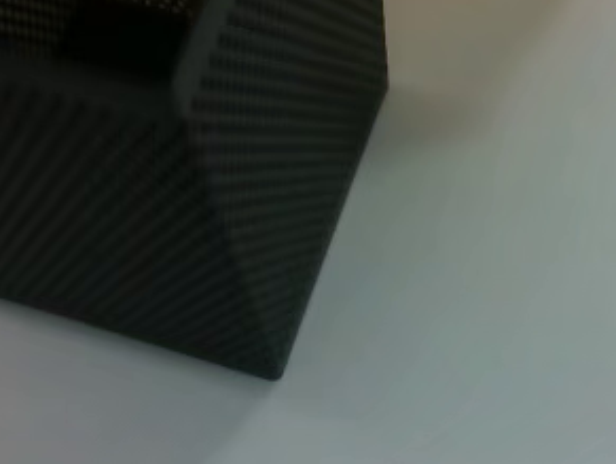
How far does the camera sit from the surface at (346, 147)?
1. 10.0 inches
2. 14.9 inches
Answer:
1
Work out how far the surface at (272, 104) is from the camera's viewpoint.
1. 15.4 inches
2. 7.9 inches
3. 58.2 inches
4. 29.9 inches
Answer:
2
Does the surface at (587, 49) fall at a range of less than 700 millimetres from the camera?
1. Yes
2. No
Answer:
1
